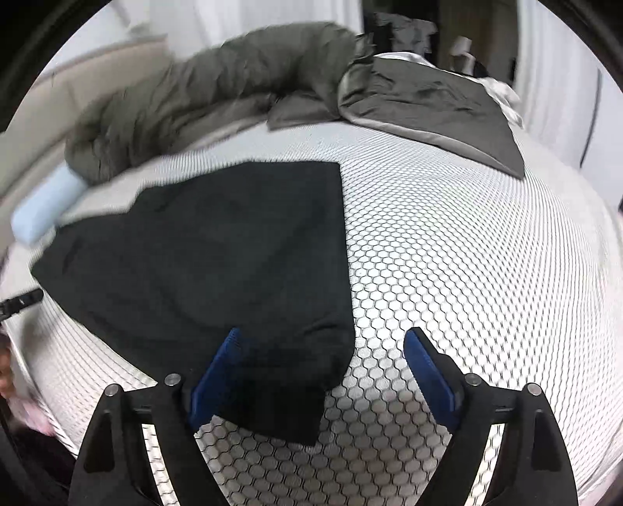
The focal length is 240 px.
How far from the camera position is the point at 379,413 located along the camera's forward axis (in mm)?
146

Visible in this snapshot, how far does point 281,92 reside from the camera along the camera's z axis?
602 mm

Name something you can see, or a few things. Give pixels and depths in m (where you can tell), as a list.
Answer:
- grey blanket (240, 81): 0.529 m
- pants (217, 252)
- bed (447, 252)

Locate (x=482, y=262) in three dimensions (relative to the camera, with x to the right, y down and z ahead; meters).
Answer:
(0.200, 0.000, 0.238)

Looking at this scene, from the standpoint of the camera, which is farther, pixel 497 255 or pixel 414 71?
pixel 414 71

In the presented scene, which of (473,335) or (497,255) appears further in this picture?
(497,255)

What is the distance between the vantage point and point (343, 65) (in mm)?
501

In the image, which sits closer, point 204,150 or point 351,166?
point 351,166

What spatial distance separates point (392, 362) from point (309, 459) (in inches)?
3.92

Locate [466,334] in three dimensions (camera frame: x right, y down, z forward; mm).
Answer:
(137, 67, 181)

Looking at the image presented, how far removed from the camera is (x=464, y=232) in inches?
10.74

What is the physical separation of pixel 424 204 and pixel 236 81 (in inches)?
25.12

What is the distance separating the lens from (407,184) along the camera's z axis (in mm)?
349

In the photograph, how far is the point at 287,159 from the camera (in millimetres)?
423

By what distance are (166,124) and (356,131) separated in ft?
1.685

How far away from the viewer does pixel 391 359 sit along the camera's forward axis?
17.4 centimetres

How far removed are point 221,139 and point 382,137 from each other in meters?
0.422

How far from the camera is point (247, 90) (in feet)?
1.834
